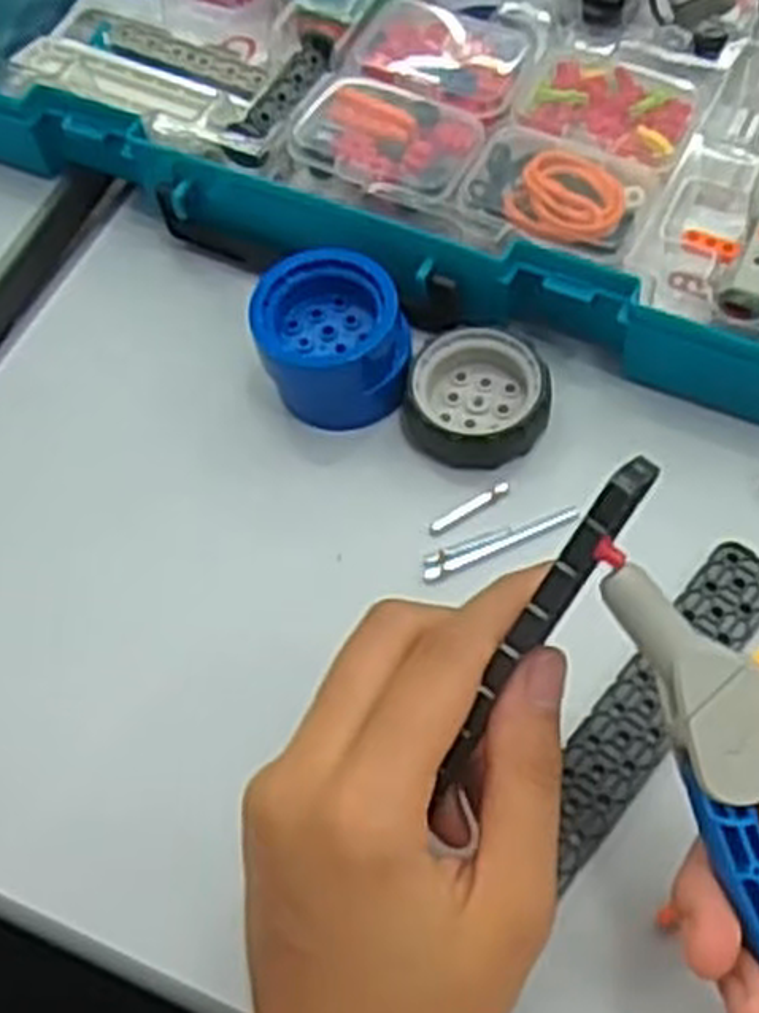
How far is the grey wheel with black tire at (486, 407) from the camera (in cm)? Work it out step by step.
Edge pixels: (403, 398), (552, 398)
Actual size ≈ 5.1 cm
Apparent size = 552 - 403 = 149 px
Focal length ≈ 1210 px
Distance from the camera = focal length * actual size / apparent size = 1210 * 5.1 / 149 = 41.4 cm
